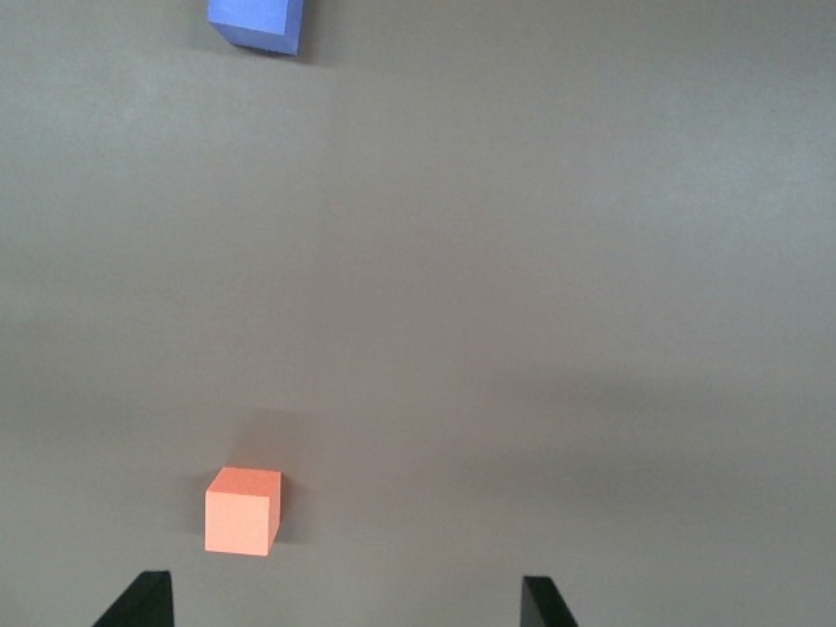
Suppose the blue block at pixel (259,23) gets nudged to the left in the picture; would it end up more centred? No
Sweeping your gaze up the frame from its lower edge, which would you notice first, the orange block at pixel (242,497) or the blue block at pixel (259,23)? The orange block
